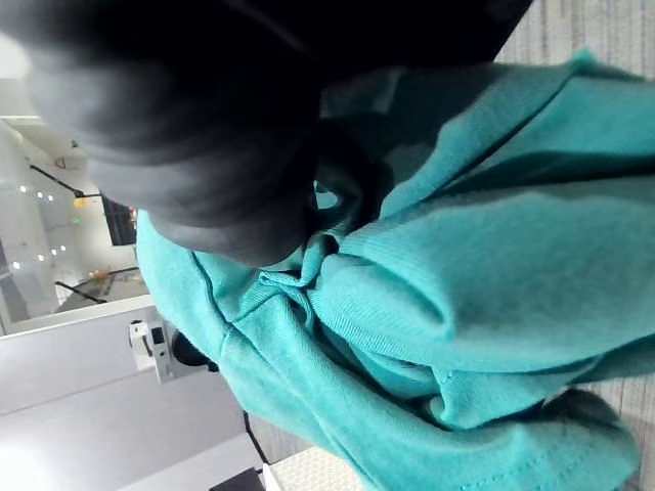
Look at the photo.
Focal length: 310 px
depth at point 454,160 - 6 cm
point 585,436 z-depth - 6 cm
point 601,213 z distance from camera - 6 cm
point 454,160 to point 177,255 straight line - 9 cm
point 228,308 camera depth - 10 cm
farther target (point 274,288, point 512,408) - point 274,288
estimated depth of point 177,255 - 10 cm
